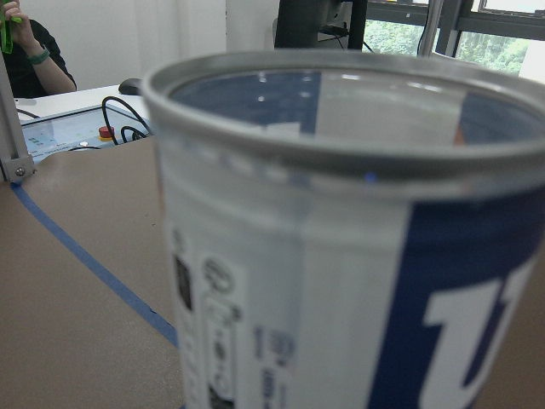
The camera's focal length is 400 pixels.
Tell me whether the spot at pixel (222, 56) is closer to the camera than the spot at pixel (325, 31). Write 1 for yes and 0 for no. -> 1
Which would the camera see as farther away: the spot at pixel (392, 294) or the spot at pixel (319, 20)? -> the spot at pixel (319, 20)
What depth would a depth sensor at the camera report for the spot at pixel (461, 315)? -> 137 mm
